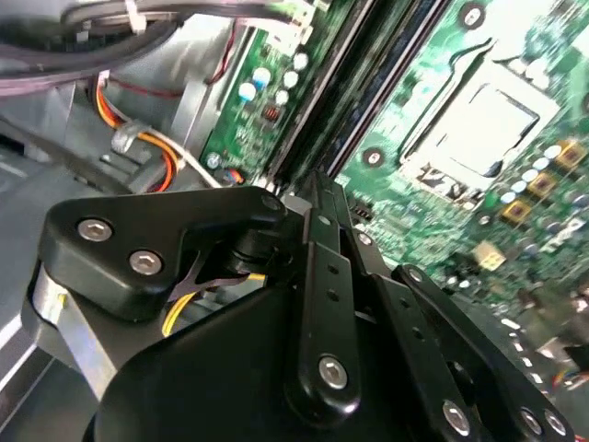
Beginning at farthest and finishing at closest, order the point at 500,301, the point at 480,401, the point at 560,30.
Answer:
the point at 500,301, the point at 560,30, the point at 480,401

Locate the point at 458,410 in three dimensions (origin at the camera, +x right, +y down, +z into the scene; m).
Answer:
(0.031, 0.036, 0.068)

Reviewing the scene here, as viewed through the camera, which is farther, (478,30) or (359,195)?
(359,195)

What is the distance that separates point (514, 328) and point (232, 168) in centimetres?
21.5

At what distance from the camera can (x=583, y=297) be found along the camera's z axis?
22.7 centimetres

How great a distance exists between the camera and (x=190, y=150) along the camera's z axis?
0.657 ft

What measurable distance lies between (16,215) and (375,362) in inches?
7.02

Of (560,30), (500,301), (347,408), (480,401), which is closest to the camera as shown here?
(347,408)

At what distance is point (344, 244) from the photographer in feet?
0.427

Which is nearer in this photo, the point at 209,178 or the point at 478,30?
the point at 478,30

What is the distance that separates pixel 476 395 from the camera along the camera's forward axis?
0.092 metres

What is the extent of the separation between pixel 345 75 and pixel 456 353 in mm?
124

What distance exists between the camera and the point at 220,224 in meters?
0.099

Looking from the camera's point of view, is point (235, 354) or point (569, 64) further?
point (569, 64)

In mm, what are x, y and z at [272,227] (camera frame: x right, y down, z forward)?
(-6, 3, 115)

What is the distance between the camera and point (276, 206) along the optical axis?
0.119 meters

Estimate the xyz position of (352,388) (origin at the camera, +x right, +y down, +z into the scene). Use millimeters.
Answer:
(10, 30, 64)

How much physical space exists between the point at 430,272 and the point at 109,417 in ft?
0.685

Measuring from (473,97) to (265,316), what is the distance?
5.87 inches

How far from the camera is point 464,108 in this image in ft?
0.563

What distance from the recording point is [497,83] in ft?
0.544

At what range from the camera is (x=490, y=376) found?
90 millimetres

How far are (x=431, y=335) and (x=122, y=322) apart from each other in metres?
0.070
